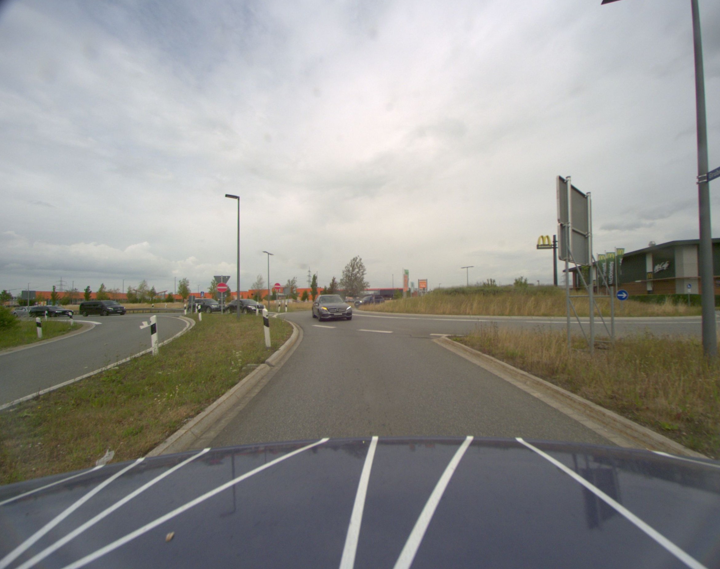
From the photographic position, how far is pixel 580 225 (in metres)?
5.70

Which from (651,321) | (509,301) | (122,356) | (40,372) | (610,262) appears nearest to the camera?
(40,372)

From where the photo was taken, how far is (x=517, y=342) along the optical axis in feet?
22.1

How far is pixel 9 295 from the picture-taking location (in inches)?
3171

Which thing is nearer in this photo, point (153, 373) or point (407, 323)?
point (153, 373)

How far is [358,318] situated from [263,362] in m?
11.7

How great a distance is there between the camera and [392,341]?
9304 mm

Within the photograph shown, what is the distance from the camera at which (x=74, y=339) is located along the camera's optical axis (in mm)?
14569

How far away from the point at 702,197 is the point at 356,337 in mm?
8788

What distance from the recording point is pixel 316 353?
7816 mm

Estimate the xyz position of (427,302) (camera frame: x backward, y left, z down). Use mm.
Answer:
(-22401, -5503, 1458)

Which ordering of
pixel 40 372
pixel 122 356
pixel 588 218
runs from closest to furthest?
1. pixel 588 218
2. pixel 40 372
3. pixel 122 356

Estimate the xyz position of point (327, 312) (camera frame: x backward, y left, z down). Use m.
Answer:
(-14.75, 1.68, 1.47)

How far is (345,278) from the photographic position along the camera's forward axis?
60.8 metres

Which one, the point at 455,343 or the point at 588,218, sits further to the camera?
the point at 455,343

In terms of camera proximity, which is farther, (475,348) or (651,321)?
(651,321)

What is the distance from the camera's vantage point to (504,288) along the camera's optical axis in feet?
70.0

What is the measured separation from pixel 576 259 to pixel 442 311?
40.1ft

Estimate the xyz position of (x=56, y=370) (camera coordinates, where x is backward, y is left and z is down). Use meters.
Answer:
(-7.48, 7.66, 2.19)

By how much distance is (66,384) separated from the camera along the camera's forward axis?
5.92 meters

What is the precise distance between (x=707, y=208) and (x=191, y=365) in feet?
33.8

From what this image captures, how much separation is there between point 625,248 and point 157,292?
102m

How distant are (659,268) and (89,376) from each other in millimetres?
65796
